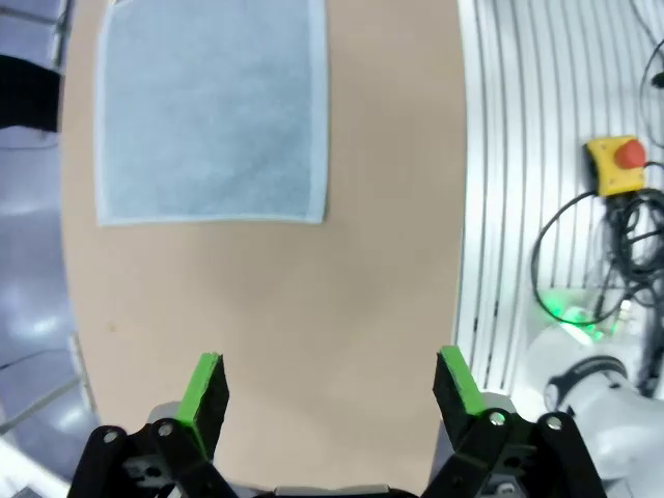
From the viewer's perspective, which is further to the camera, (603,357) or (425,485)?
(425,485)

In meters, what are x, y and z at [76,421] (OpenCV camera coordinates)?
(-1.711, 1.117, 1.934)

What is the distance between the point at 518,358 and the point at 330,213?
1.294 ft

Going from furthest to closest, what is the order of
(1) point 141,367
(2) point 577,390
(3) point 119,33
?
1. (1) point 141,367
2. (3) point 119,33
3. (2) point 577,390

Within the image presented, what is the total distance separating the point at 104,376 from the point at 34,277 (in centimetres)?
181.5

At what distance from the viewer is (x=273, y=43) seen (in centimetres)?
39.0

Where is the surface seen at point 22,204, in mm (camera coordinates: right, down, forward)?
(-1828, -298, 1673)

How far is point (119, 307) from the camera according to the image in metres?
0.509

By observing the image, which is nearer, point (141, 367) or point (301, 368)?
point (301, 368)

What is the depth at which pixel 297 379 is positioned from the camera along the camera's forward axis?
468 millimetres

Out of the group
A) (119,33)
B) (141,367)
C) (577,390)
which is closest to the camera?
(577,390)

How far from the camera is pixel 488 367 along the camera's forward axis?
558mm

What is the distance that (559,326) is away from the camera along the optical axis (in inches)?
19.26

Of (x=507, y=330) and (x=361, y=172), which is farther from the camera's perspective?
(x=507, y=330)

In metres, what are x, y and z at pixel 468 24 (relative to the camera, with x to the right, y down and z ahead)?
(0.202, -0.341, 0.457)

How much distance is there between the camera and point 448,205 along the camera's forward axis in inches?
15.31

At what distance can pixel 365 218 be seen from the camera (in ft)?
1.347

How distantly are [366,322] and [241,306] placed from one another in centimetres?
15.8

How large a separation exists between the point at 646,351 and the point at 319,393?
0.572 m

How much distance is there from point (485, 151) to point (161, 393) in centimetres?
61.0

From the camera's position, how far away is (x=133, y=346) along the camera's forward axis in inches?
20.37

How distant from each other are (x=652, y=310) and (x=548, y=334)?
20.9 cm

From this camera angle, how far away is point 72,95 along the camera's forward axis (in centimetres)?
46.1
